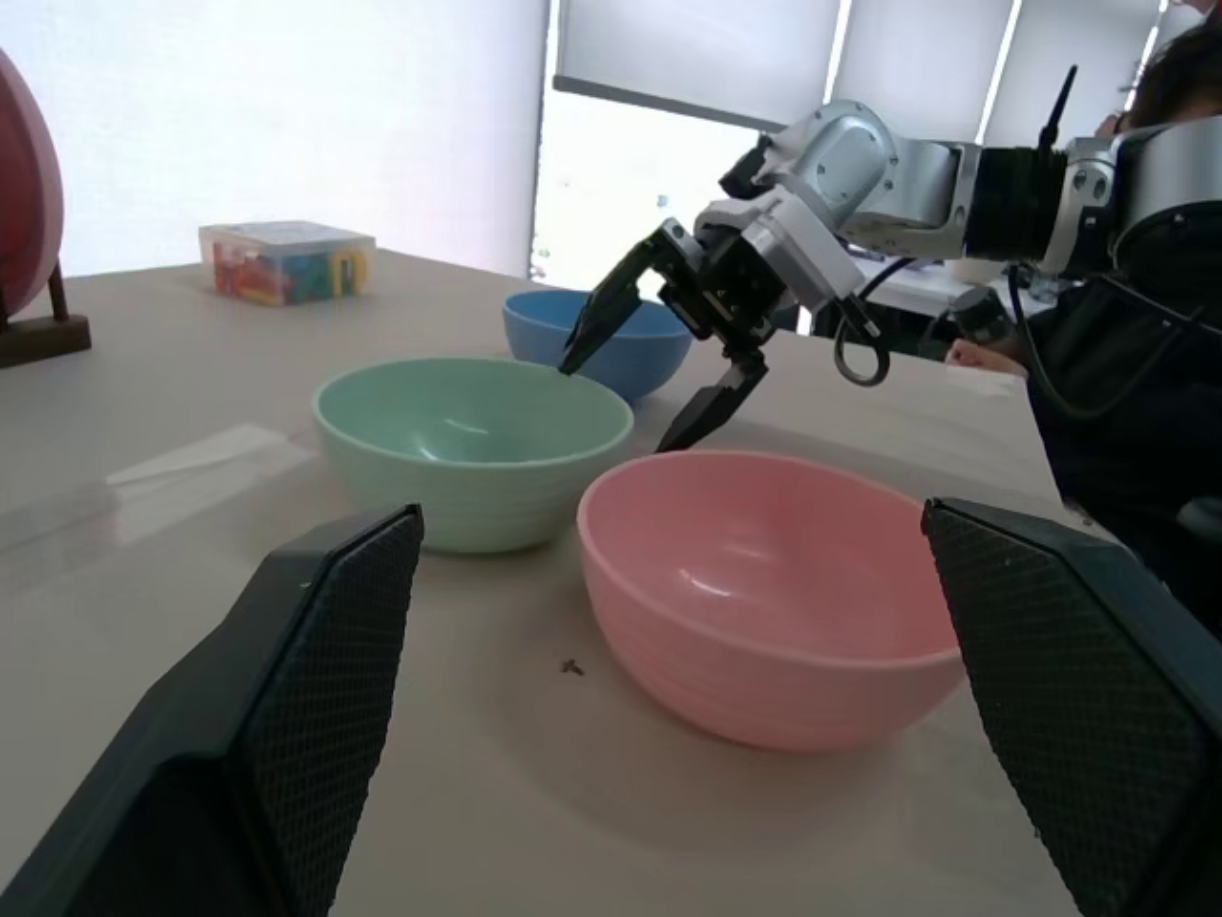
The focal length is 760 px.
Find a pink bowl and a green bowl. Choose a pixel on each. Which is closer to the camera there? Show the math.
Pink bowl: at (766, 593), depth ≈ 29.5 cm
Green bowl: at (493, 444), depth ≈ 39.3 cm
Comparison: 29.5 < 39.3
Closer to the camera: pink bowl
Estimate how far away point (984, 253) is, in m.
0.40
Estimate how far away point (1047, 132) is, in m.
0.38
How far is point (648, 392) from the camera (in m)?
0.49
